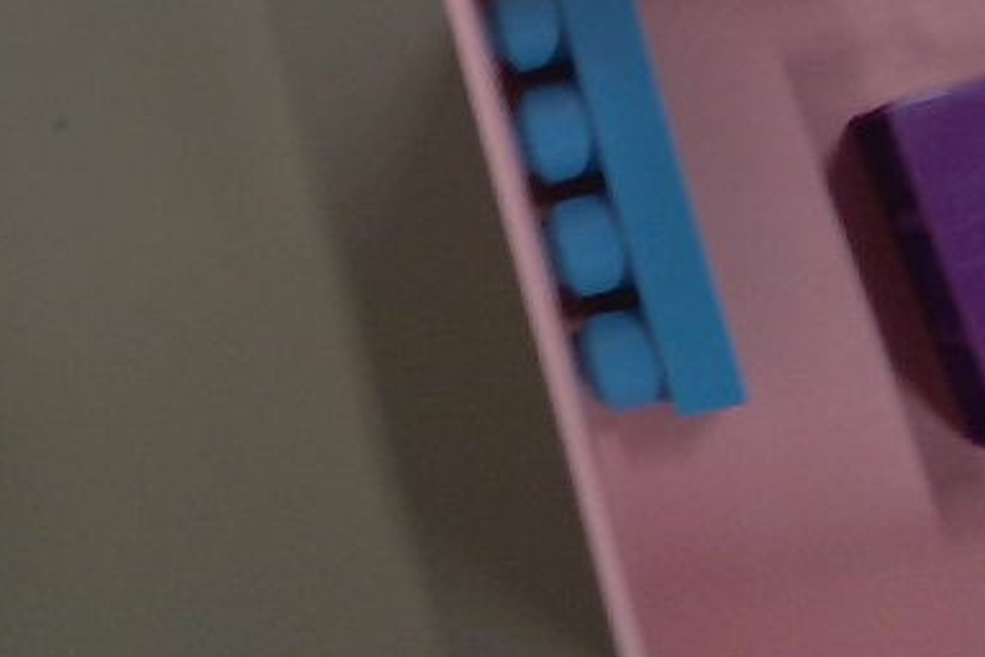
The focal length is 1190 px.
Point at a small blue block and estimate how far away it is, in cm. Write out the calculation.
Location: (552, 119)
Opposite edges: (542, 85), (568, 181)
Size in pixels = √((568 - 542)² + (181 - 85)²) = 99 px
Real size ≈ 2.8 cm
Distance from the camera = focal length · real size / size in pixels = 1190 · 2.8 / 99 = 33.7 cm
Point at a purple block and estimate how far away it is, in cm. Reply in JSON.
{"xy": [968, 157], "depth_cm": 31.0}
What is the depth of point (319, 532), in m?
0.351
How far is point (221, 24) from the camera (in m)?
0.359
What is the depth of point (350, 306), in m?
0.352
